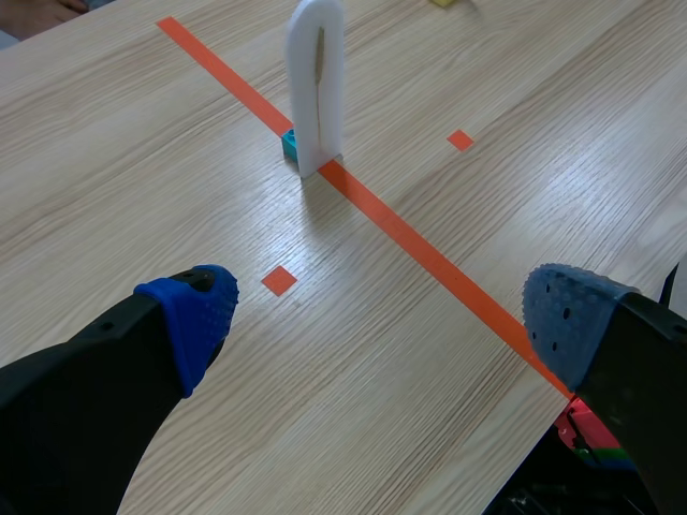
the surface at (396, 367) observed depth = 304 mm
distance camera to the surface at (655, 346) = 77 mm
the surface at (483, 246) observed depth = 348 mm
the surface at (213, 41) or the surface at (194, 367) nearer camera = the surface at (194, 367)
more distant: the surface at (156, 48) or the surface at (219, 452) = the surface at (156, 48)
the surface at (219, 452) distance from the surface at (213, 41) = 400 mm
